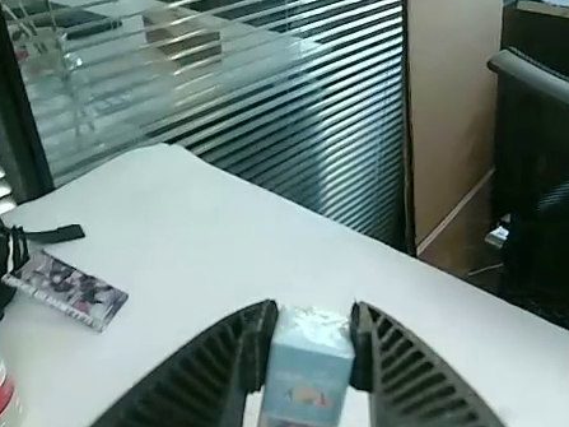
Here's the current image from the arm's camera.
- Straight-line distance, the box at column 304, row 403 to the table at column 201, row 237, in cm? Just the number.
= 49.1
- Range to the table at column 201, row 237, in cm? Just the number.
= 61.0
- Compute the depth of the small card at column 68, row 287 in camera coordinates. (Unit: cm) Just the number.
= 52.3
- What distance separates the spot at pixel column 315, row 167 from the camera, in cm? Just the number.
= 104.9
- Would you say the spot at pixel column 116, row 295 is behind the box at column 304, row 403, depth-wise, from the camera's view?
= yes
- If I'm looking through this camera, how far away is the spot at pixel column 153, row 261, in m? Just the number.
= 0.582
